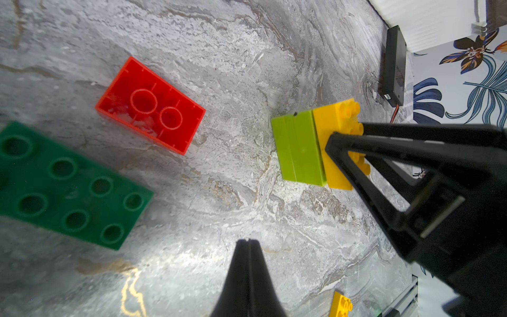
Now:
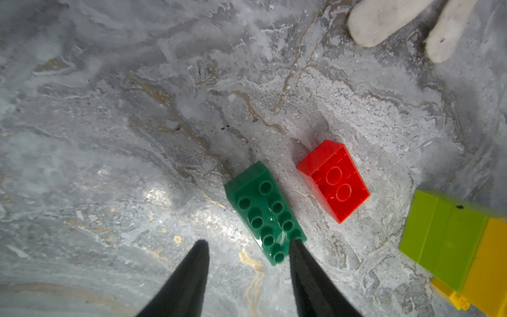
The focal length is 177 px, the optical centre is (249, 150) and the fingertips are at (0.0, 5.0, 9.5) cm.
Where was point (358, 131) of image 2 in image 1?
[178, 55]
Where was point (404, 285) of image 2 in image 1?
[305, 191]
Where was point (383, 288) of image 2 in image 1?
[289, 204]
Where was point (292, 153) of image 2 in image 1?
[91, 101]
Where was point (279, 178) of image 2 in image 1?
[87, 140]
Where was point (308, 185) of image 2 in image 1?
[136, 134]
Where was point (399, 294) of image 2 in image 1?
[306, 201]
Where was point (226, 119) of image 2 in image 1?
out of view
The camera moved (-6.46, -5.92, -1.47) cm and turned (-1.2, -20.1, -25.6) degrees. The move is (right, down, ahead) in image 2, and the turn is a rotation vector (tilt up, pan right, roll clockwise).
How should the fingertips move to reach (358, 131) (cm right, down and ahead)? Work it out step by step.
Match in image 1: (178, 55)
Lens distortion: small
With the camera's turn undone = (178, 55) rotated by (1.2, 20.1, 25.6) degrees = (288, 46)
Disparity in y = 46 - 131 = -85 px
Pixels from centre = 46 - 150 = -104 px
Depth = (focal length × move down - pixels from centre × move ahead) / disparity = (177 × (-5.92) - (-104) × (-1.47)) / (-85) = (-1047.84 - 152.88) / (-85) = -1200.72 / (-85) = 14.1 cm
Right of the camera = (x - centre x) × depth / focal length = (358 - 249) × 14.1 / 177 = 8.7 cm
Down from the camera = (y - centre y) × depth / focal length = (131 - 150) × 14.1 / 177 = -1.5 cm
Offset = (right, down, depth) - fingertips = (8.7, -1.5, 14.1) - (0.0, 5.0, 9.5) = (8.7, -6.5, 4.6) cm
Between the fingers? no
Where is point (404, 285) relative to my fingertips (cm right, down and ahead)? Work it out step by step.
Match in image 1: (305, 191)
Lens distortion: small, but non-square pixels can throw off triangulation
Depth ≈ 20.0 cm
Right of the camera ≈ 17.5 cm
Down from the camera ≈ 14.3 cm
Offset = (right, down, depth) - fingertips = (17.5, 14.3, 20.0) - (0.0, 5.0, 9.5) = (17.5, 9.3, 10.5) cm
Between the fingers? no
